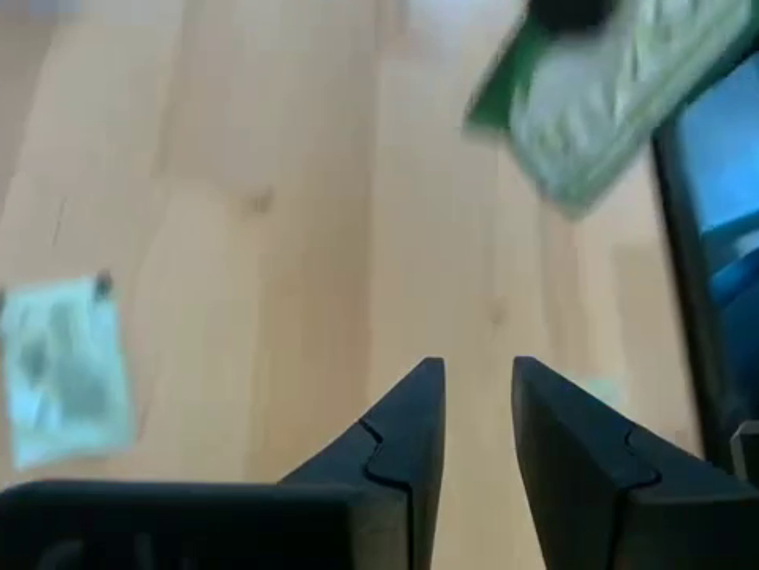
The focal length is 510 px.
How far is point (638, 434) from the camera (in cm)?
7.1
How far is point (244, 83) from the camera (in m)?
0.240
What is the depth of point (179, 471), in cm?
18.2
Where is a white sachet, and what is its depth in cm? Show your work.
Location: (67, 382)
Opposite edges: (49, 286), (77, 454)
Size in pixels = sqrt((77 - 49)**2 + (454 - 286)**2) = 170 px
Actual size ~ 6.1 cm
Depth = focal length * actual size / size in pixels = 510 * 6.1 / 170 = 18.3 cm
